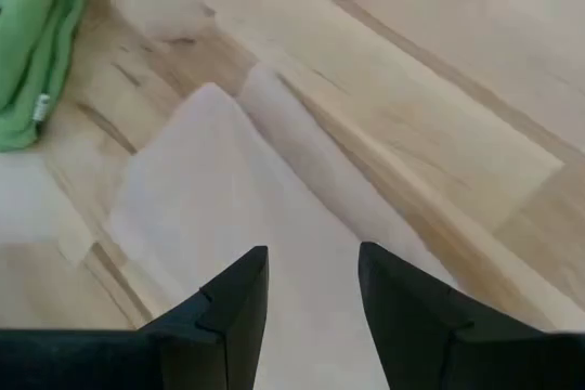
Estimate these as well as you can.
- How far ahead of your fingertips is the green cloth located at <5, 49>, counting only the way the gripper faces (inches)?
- 7.0 in ahead.
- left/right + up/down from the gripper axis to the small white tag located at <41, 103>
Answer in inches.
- Go 7.8 in left and 1.3 in up.
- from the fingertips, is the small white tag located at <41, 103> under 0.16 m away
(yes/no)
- no
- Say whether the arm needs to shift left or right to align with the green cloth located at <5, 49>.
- Looks like left.
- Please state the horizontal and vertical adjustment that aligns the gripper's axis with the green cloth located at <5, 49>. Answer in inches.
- Go 8.5 in left and 2.8 in up.
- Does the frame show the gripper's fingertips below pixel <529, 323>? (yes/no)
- No.
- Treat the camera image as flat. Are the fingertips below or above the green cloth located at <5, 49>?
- The fingertips appear below the green cloth located at <5, 49> in the camera image.
